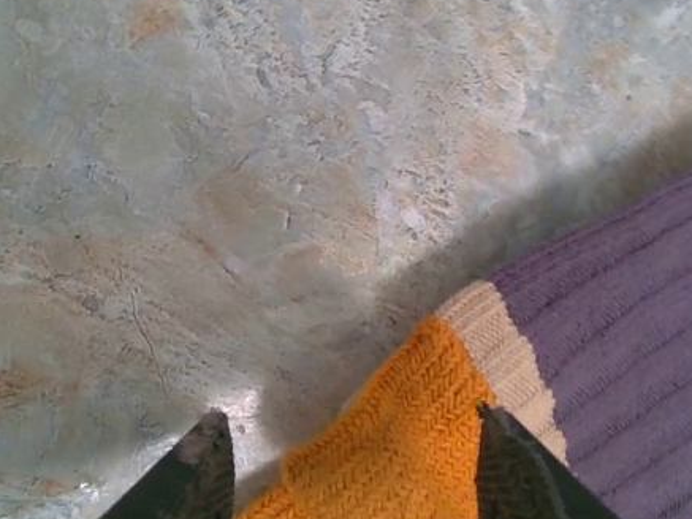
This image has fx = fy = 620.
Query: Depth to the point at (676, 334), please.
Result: 0.132 m.
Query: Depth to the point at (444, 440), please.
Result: 0.111 m.
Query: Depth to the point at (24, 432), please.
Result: 0.097 m.
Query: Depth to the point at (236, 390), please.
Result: 0.108 m.
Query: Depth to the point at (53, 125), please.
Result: 0.087 m.
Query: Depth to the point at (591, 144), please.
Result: 0.123 m.
